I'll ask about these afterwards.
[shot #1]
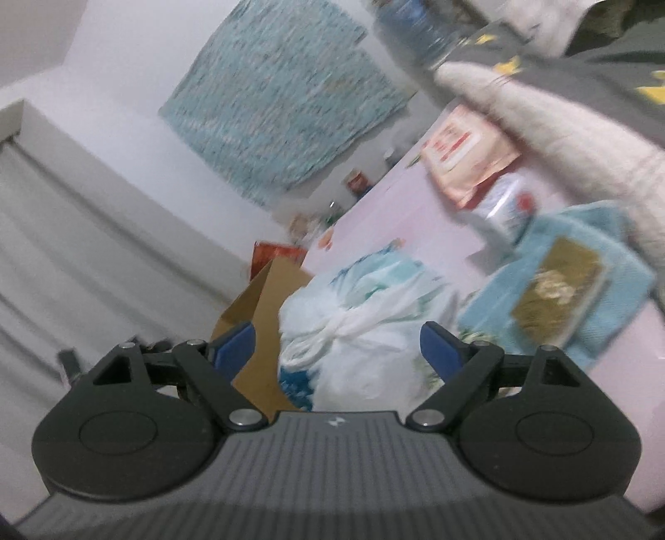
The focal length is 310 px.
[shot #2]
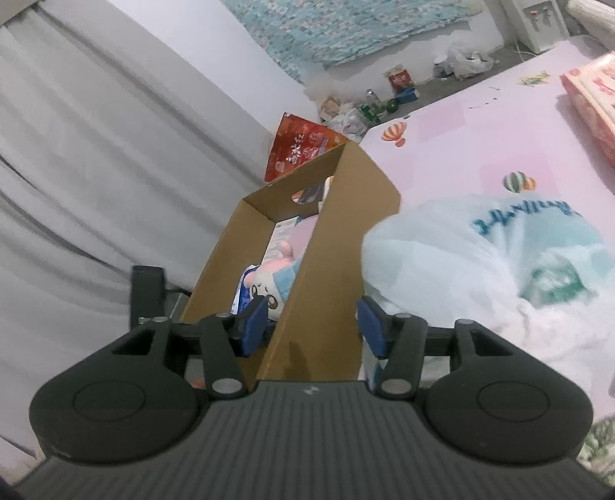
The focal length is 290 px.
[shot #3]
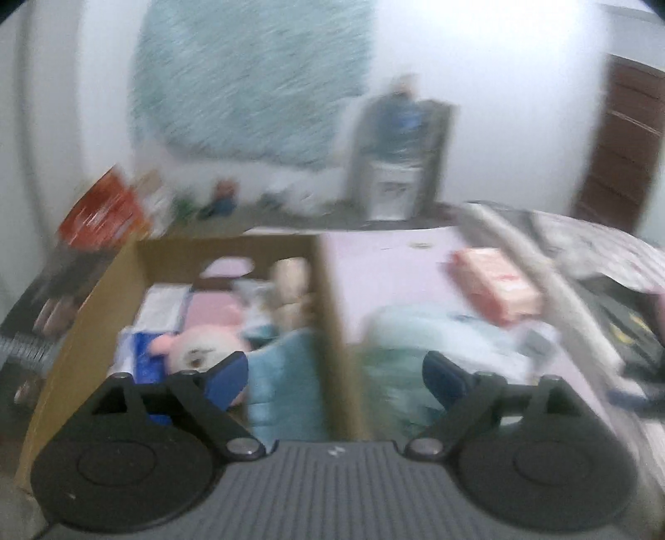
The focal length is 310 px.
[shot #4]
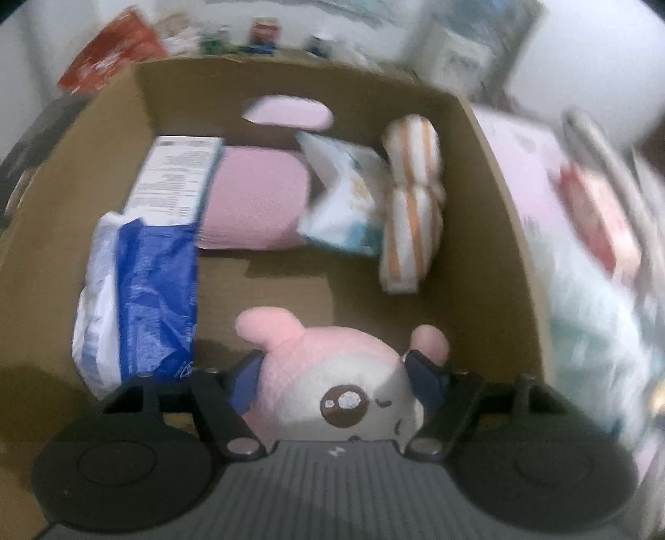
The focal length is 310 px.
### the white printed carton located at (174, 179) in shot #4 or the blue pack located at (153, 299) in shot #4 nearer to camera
The blue pack

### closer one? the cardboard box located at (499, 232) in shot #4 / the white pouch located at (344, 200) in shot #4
The cardboard box

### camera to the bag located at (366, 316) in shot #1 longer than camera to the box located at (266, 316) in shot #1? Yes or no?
No

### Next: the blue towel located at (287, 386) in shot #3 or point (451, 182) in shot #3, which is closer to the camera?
The blue towel located at (287, 386) in shot #3

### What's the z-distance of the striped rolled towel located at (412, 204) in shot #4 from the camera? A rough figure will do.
207 millimetres

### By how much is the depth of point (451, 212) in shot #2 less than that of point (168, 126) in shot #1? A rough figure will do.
1440 millimetres

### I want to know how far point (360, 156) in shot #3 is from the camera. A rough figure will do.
1843 millimetres

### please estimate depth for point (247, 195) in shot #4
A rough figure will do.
239 millimetres

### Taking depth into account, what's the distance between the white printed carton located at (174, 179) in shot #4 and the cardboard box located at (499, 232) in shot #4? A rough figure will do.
253 millimetres

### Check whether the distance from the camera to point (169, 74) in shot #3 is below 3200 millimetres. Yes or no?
Yes

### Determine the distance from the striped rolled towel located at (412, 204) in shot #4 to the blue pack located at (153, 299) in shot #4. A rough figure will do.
180 millimetres

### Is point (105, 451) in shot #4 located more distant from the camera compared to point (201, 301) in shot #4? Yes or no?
No

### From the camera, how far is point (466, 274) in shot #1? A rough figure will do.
365 millimetres

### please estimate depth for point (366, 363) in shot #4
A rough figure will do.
125 millimetres

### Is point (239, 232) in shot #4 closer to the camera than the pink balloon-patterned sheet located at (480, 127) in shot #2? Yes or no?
Yes

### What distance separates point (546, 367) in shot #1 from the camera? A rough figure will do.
75 millimetres

